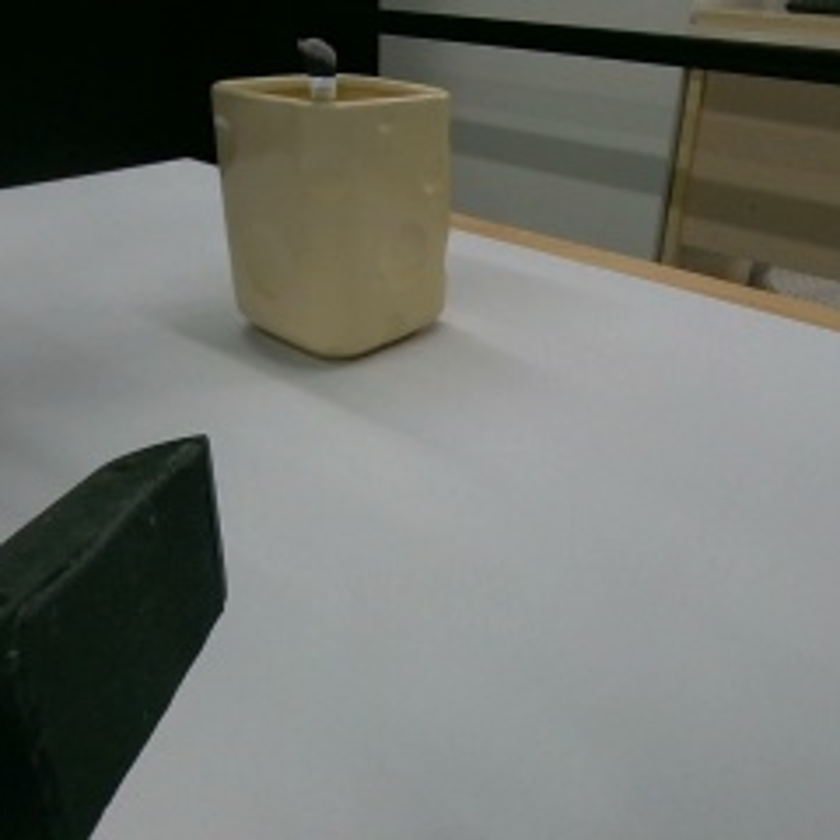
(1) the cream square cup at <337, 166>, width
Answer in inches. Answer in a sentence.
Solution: My estimate is 3.9 inches.
